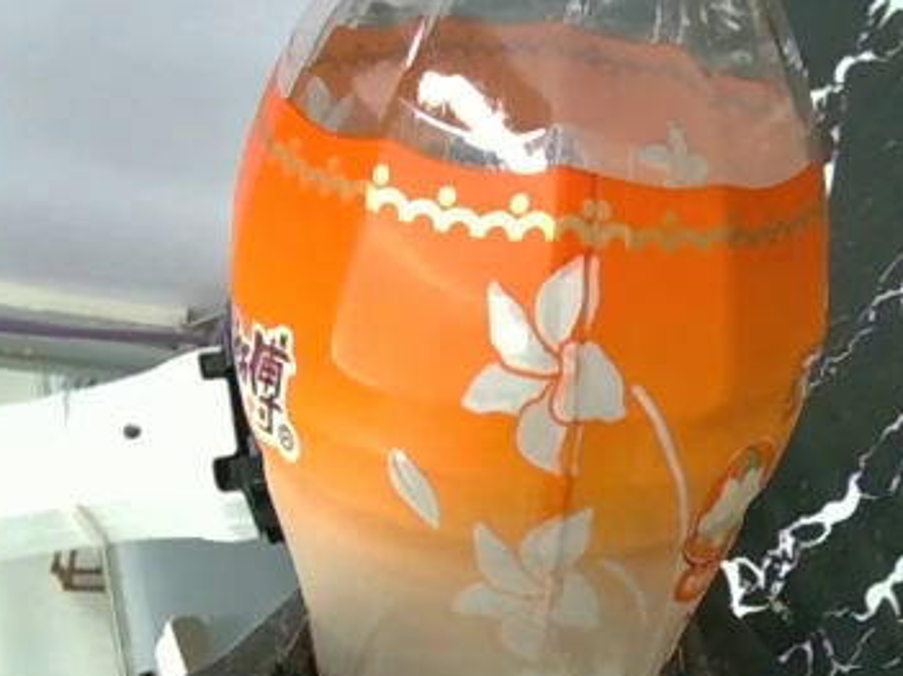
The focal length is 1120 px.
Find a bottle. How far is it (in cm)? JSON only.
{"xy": [528, 255], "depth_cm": 8.4}
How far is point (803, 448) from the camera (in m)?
0.405
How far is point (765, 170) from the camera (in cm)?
8.9
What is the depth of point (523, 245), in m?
0.084
